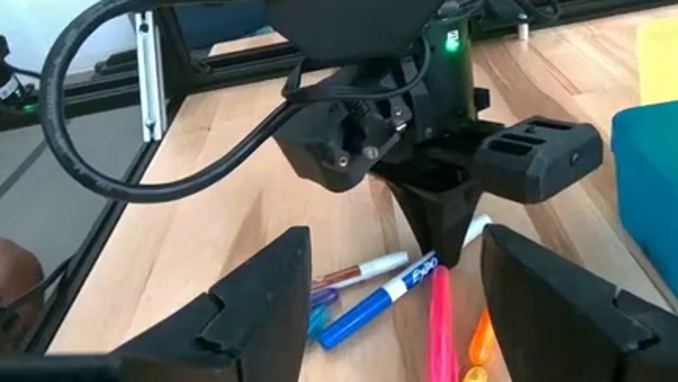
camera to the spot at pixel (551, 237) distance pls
About 32 cm.

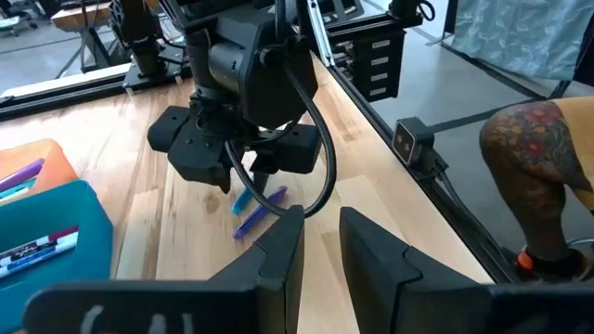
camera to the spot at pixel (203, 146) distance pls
About 27 cm.

